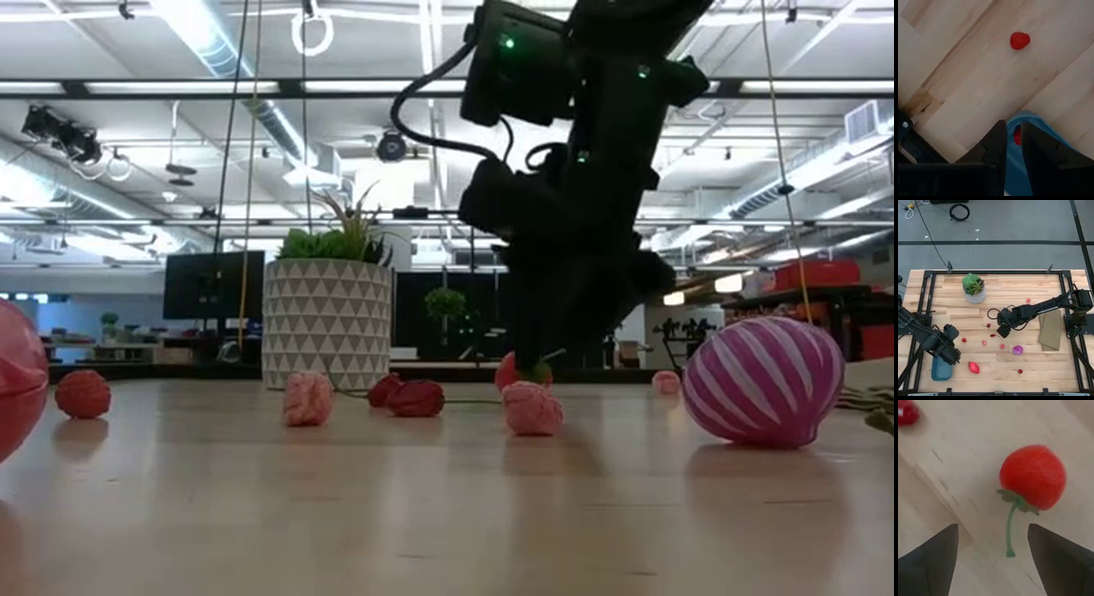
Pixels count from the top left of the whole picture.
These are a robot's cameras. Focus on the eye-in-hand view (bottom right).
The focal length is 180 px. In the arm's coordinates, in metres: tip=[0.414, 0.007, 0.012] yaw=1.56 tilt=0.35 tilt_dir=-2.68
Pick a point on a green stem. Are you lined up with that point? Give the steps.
Green stem: pixel (1009, 529)
Spot straight below the gripper: (998, 523)
Gap right in the image ≈ 0.009 m
Gap up in the image ≈ -0.005 m
Image right, in the arm's axes = (cos(yaw), sin(yaw)) = (cos(1.56), sin(1.56)) = (0.011, 1.000)
Image up, in the arm's axes = (-sin(yaw), cos(yaw)) = (-1.000, 0.011)
Move = gap right * image right + gap up * image up = 0.009 * (0.011, 1.000) + (-0.005) * (-1.000, 0.011) = (0.005, 0.009) m
Goal = tip + move = (0.414, 0.007) + (0.005, 0.009) = (0.419, 0.016) m
Distance to move = sqrt(0.005^2 + 0.009^2) = 0.010 m
Lined up (within 0.02 m)? 0.010 < 0.02, so yes
